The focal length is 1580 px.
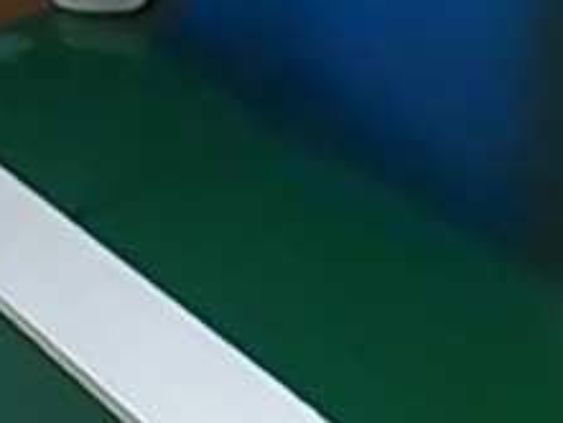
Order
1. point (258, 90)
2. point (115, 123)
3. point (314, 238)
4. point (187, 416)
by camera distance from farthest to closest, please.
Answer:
point (314, 238) > point (258, 90) > point (115, 123) > point (187, 416)

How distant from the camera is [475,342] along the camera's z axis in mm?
1003

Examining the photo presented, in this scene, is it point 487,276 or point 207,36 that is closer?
point 207,36

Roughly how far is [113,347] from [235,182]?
0.246 m

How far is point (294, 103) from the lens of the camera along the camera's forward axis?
0.811m

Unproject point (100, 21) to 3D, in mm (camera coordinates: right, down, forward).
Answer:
(-78, -82, 675)

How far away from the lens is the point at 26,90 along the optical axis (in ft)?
2.166

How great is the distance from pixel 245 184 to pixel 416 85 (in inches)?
4.70

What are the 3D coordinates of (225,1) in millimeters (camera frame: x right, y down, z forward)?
(-26, -97, 726)

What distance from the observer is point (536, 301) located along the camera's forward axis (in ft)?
3.289

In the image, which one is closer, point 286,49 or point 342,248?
point 286,49

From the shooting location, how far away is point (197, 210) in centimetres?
80.2

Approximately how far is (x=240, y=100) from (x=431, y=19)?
0.130m

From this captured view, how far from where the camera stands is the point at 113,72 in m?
0.690

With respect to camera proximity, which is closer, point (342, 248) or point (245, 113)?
point (245, 113)

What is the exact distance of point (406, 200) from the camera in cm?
91.5

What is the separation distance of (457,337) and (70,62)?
1.324 ft

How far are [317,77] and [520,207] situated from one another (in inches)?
8.10

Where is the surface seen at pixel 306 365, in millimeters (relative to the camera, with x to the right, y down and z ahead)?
(15, 91, 937)

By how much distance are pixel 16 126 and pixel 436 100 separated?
0.295 m

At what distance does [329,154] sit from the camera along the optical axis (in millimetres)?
854

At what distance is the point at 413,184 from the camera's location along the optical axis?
2.990 ft

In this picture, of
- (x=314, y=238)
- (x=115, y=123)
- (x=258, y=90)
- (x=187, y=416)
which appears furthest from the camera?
(x=314, y=238)
